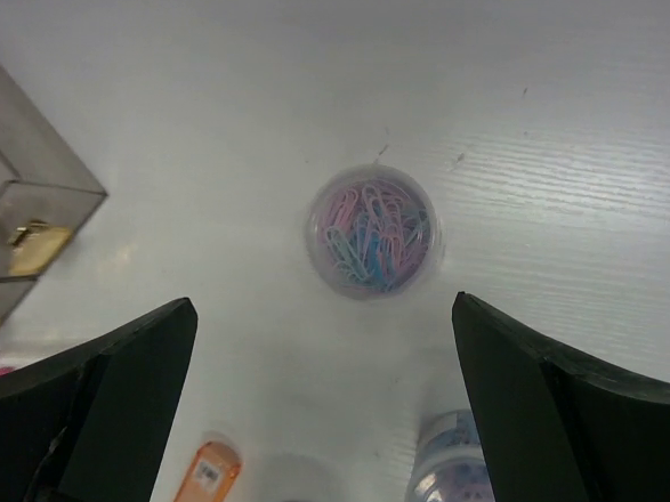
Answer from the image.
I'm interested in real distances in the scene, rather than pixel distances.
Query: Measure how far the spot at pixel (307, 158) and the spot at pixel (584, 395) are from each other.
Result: 20.3 cm
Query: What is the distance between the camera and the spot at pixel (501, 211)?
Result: 22.6 cm
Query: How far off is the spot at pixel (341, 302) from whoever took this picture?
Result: 24.7 cm
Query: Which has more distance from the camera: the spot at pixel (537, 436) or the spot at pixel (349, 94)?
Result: the spot at pixel (349, 94)
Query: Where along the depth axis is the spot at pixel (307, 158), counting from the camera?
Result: 25.1 cm
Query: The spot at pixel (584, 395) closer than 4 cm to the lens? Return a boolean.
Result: false
